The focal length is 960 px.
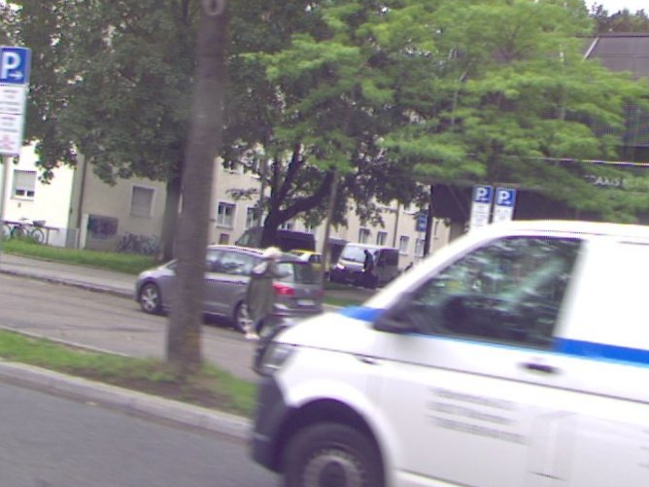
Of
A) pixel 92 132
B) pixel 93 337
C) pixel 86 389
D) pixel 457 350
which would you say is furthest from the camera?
pixel 92 132

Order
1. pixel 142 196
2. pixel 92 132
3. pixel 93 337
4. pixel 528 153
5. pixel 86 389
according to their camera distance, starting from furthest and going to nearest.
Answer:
pixel 142 196, pixel 92 132, pixel 528 153, pixel 93 337, pixel 86 389

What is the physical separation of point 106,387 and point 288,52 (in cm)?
1853

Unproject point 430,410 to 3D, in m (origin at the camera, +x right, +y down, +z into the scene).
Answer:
(0.57, 0.86, 5.10)

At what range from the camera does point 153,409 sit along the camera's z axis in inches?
346

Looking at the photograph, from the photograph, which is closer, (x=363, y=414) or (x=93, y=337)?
(x=363, y=414)

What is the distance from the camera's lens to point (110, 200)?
44.4 m

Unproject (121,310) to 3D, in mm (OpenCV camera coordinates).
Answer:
(-4160, 1328, 19860)

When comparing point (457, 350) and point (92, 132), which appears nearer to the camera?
point (457, 350)

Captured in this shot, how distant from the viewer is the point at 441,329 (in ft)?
16.9

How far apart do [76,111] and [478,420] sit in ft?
75.7

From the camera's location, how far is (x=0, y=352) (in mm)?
10625

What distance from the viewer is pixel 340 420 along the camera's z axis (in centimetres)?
572

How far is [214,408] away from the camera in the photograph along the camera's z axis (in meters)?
8.70

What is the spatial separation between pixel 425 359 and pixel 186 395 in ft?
14.4

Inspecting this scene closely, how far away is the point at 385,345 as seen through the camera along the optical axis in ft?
17.4

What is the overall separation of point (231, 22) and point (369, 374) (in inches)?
212

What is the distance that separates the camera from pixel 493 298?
5.58 metres

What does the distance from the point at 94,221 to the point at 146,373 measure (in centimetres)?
3452

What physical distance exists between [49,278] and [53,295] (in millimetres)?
4375

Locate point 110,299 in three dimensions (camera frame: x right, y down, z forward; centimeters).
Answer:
(-485, 124, 2188)

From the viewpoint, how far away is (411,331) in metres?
5.19

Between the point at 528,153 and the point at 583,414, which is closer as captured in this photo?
the point at 583,414
